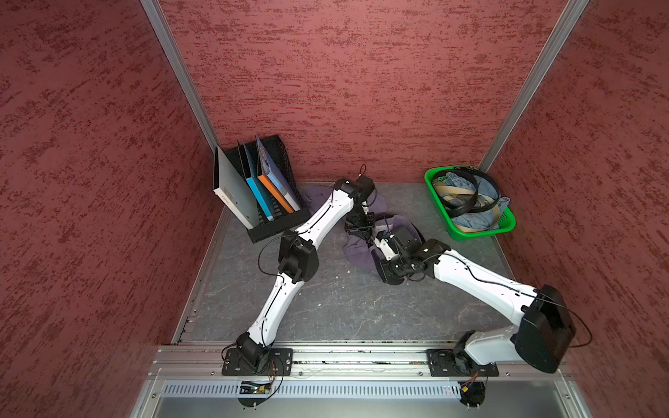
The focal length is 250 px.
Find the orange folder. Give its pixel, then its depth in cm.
(270, 189), 89.4 cm
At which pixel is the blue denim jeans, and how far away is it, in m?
(480, 194), 1.033 m
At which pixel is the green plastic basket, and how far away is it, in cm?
(469, 204), 97.7 cm
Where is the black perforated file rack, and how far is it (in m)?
(272, 194), 0.914 m
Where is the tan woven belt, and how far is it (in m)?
(440, 186), 1.143 m
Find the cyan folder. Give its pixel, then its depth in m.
(251, 174), 0.822 m
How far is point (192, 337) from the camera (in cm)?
80.0
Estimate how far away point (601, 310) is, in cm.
65.6
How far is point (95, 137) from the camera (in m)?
0.572
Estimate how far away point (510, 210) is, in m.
1.011
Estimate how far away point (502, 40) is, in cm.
78.7
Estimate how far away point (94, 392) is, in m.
0.576
